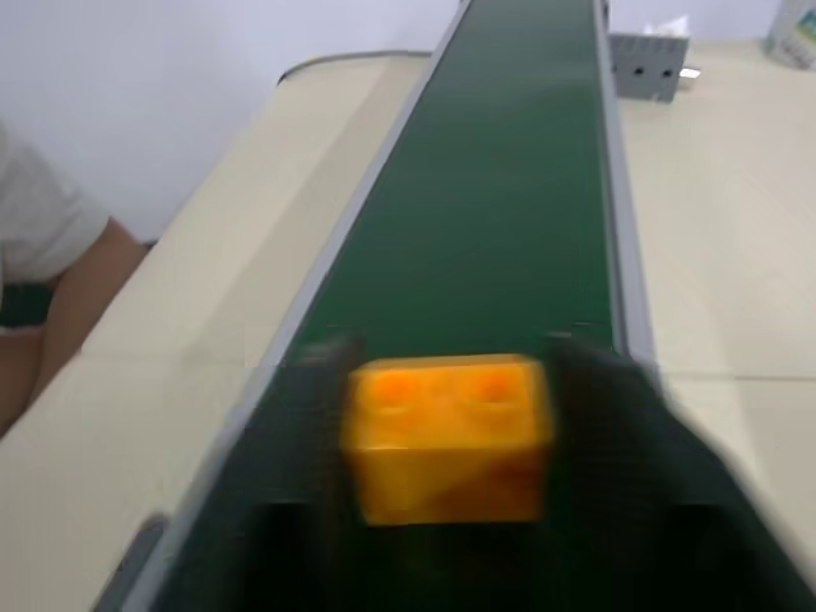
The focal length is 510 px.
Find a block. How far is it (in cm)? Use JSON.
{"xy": [444, 439], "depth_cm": 8.5}
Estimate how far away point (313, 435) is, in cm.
7.1
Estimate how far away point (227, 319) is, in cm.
24.4
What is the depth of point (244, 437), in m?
0.072
